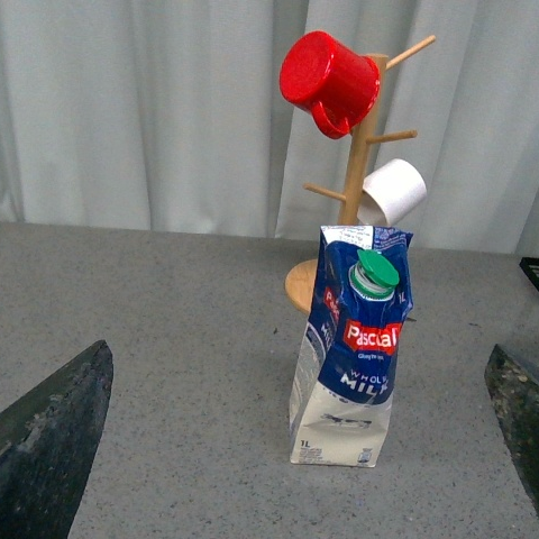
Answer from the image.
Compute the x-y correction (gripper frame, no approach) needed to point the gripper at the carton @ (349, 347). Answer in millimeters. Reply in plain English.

To center the carton @ (349, 347) on the tool axis, the gripper moves 52mm to the right and 118mm down.

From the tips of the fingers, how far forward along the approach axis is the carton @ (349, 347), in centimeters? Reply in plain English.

Along the tool axis, the carton @ (349, 347) sits beyond the tool tip by 14.9cm.

